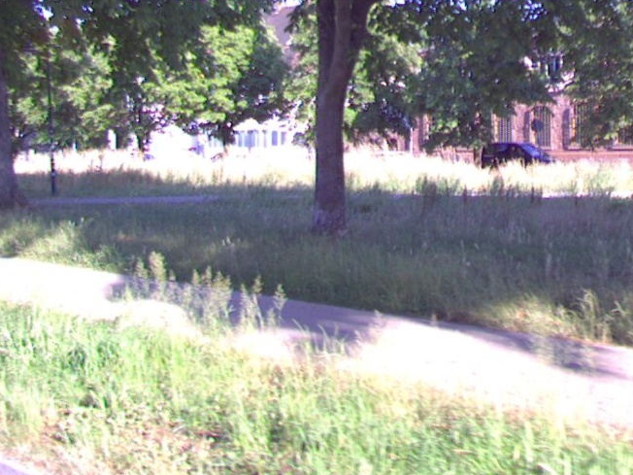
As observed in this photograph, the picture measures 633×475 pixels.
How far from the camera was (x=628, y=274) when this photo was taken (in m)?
8.45

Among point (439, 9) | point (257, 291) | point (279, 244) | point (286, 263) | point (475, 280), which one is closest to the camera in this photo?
point (475, 280)

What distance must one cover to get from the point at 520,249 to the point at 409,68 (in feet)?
16.0

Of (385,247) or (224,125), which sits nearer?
(385,247)

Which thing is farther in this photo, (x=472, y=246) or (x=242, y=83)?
(x=242, y=83)

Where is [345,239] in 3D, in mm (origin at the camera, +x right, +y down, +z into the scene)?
(362, 24, 11629)

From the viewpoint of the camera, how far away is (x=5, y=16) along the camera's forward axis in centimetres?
1827

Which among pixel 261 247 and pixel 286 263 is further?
pixel 261 247

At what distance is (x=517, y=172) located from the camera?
27.1 meters

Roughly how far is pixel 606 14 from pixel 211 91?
45615 mm

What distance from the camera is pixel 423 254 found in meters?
10.5

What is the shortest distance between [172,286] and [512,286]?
3.89 metres

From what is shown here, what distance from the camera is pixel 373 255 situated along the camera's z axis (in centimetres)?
1054

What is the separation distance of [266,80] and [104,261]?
4517 cm

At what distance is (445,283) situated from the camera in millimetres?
8332

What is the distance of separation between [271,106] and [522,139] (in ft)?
51.1

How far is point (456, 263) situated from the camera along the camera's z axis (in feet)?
31.0

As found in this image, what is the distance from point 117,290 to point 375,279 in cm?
289

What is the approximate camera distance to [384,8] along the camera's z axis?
14.0 metres

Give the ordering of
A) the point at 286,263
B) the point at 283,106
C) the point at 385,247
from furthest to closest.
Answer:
the point at 283,106 → the point at 385,247 → the point at 286,263

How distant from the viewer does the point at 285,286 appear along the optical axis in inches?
384

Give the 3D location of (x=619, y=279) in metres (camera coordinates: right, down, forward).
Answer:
(2.65, 0.37, 8.24)

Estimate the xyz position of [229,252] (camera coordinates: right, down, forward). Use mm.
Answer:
(-954, 151, 11545)
